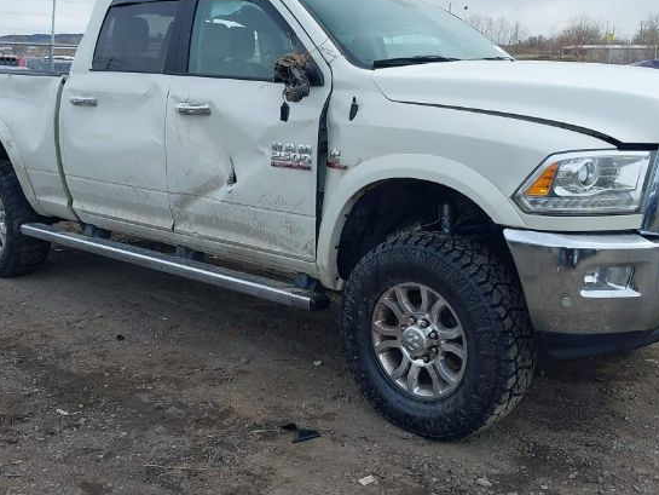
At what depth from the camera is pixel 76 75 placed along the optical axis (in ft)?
17.5

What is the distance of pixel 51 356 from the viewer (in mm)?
4750

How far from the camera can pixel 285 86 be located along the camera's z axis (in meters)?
3.99

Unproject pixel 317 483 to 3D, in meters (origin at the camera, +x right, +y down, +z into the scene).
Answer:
(-0.05, 0.95, 3.36)

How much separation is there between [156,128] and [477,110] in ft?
6.83

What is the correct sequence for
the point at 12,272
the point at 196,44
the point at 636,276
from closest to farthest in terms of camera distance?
the point at 636,276, the point at 196,44, the point at 12,272

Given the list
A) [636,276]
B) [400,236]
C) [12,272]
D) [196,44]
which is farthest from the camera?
[12,272]

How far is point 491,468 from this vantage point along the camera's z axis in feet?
11.5

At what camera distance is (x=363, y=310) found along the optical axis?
382 cm

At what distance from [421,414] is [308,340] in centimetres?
147

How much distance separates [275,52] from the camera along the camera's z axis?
4.21 m

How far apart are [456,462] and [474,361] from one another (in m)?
0.46

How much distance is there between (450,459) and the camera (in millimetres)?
3568

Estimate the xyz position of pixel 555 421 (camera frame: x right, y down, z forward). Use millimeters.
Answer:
(1077, 827, 3946)

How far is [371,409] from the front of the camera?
4046mm

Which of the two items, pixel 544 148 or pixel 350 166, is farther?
pixel 350 166

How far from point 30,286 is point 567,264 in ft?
14.2

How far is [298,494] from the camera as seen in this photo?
129 inches

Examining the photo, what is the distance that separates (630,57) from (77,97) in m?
26.4

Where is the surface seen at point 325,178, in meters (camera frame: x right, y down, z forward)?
(-0.02, -0.33, 3.92)

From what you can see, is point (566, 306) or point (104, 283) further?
point (104, 283)

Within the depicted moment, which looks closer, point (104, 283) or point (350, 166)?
point (350, 166)

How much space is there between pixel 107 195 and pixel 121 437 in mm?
1902
